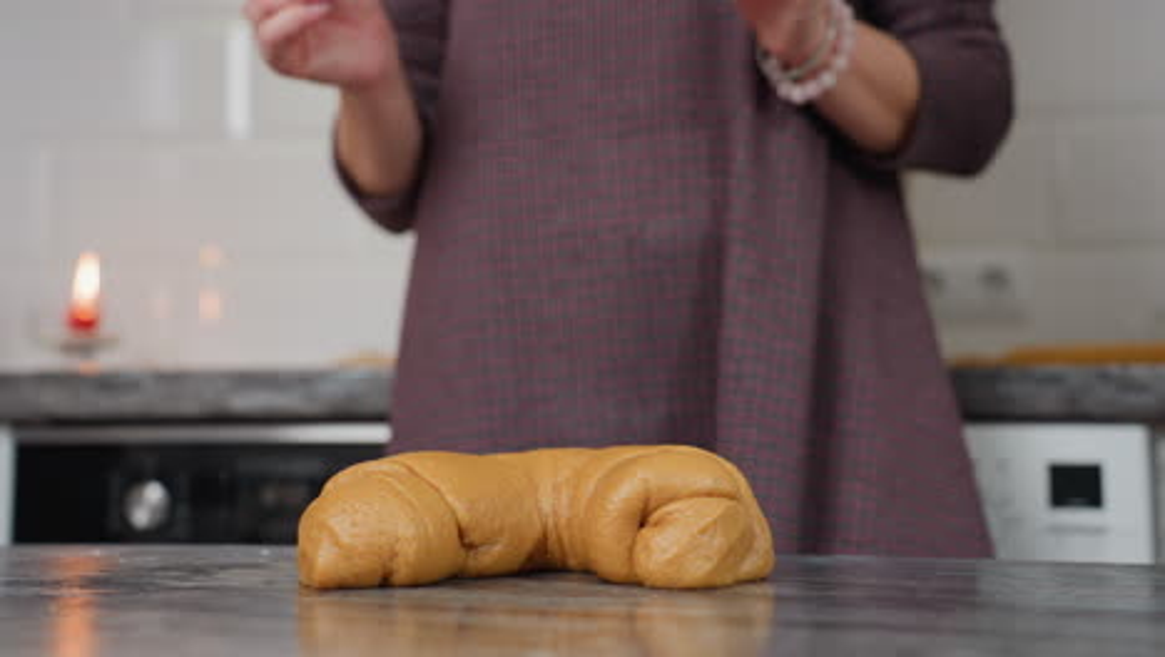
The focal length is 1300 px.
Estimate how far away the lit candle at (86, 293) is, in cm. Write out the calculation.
Edge pixels: (86, 251), (83, 334)
Physical span ≈ 10.1 cm
Span in pixels = √((86 − 83)² + (334 − 251)²) = 83 px
Distance from the camera = focal length × physical span / span in pixels = 1300 × 10.1 / 83 = 158.2 cm
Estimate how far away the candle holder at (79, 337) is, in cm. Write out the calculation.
Edge pixels: (32, 337), (119, 337)
Physical span ≈ 11.1 cm
Span in pixels = 119 − 32 = 87 px
Distance from the camera = focal length × physical span / span in pixels = 1300 × 11.1 / 87 = 165.9 cm
